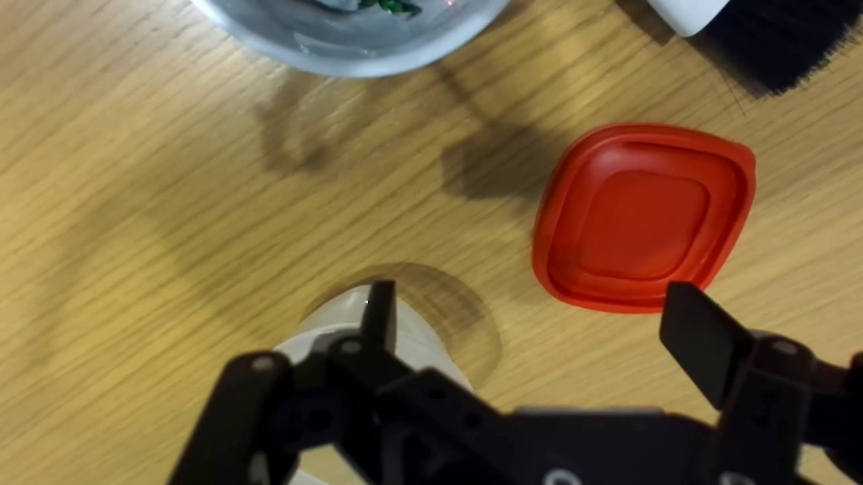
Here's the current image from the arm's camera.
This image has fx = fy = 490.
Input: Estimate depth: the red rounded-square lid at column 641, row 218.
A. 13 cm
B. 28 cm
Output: B. 28 cm
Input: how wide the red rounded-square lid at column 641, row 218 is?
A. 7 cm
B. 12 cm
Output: B. 12 cm
